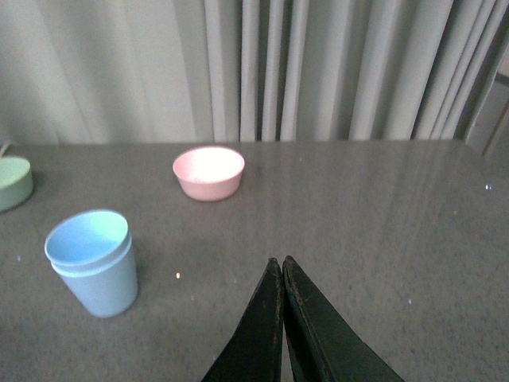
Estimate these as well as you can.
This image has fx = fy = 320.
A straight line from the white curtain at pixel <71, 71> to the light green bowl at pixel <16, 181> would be 250 mm long.
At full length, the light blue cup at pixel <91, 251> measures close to 117 mm.
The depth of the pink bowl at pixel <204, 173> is 583 mm.
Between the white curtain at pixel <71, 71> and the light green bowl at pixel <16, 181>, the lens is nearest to the light green bowl.
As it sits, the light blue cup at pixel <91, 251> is 91 mm tall.
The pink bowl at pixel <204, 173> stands 43 mm high.
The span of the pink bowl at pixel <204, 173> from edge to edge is 111 mm.
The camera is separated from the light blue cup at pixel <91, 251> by 362 mm.
